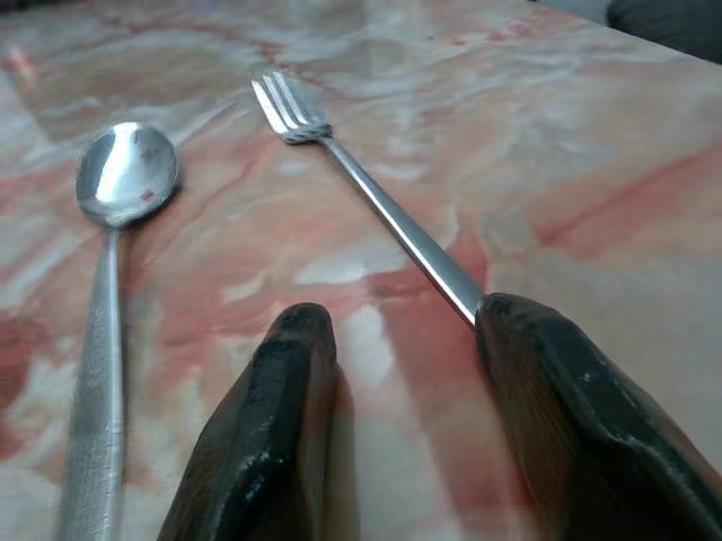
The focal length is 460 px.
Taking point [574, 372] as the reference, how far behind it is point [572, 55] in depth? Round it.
about 0.17 metres

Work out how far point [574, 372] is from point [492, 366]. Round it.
about 0.03 metres

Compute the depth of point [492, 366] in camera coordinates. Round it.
about 0.10 metres

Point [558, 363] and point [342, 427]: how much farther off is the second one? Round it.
about 0.03 metres

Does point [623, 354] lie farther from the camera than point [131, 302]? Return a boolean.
false

